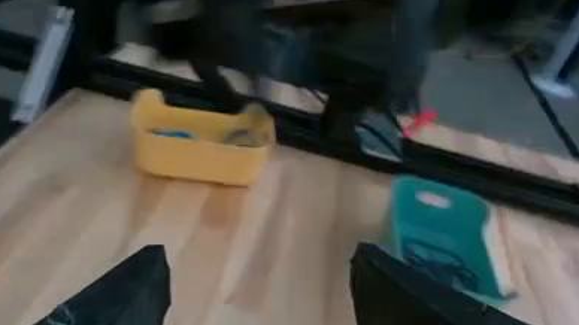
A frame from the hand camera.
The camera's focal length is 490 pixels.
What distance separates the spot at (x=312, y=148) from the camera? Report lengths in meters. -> Approx. 0.643 meters
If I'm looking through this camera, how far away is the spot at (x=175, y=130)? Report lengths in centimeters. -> Approx. 58.5 centimeters
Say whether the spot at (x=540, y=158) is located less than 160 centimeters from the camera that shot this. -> Yes
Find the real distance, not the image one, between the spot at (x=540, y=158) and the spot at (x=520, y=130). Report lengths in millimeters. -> Approx. 2489 millimeters
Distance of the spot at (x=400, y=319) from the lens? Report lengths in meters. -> Approx. 0.086 meters
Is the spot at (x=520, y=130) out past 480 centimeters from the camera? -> No
